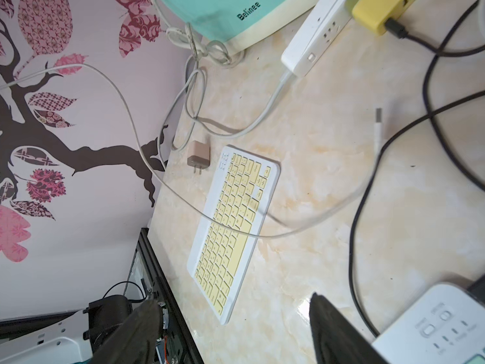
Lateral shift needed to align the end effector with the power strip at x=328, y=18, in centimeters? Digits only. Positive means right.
+10.4
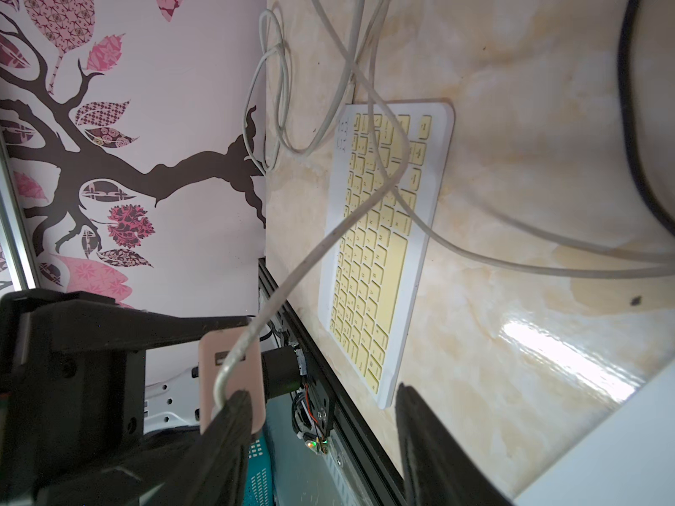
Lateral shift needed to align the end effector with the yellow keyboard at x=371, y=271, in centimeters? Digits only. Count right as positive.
+4.6
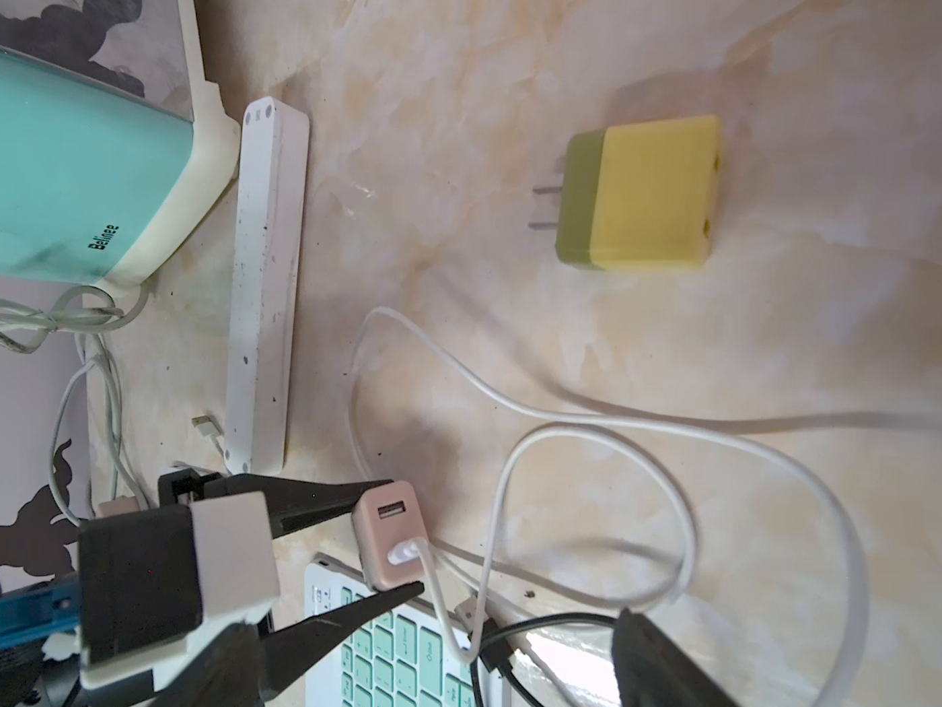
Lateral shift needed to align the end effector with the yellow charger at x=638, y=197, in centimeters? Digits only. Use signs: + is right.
+6.6
